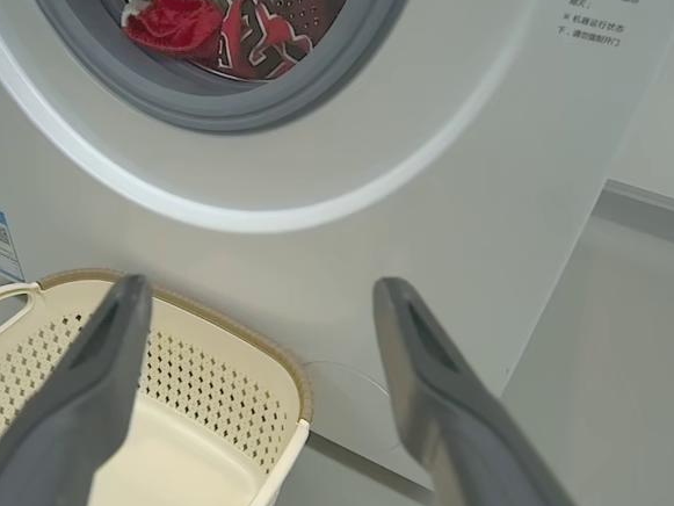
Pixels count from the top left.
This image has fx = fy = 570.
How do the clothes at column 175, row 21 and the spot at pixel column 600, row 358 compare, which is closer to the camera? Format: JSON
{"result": "clothes at column 175, row 21"}
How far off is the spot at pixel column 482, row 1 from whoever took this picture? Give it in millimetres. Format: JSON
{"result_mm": 302}
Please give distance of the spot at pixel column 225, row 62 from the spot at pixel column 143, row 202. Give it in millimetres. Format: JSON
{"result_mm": 132}
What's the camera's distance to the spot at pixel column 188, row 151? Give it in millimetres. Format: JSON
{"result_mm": 431}
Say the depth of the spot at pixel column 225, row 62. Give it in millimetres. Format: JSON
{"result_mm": 443}
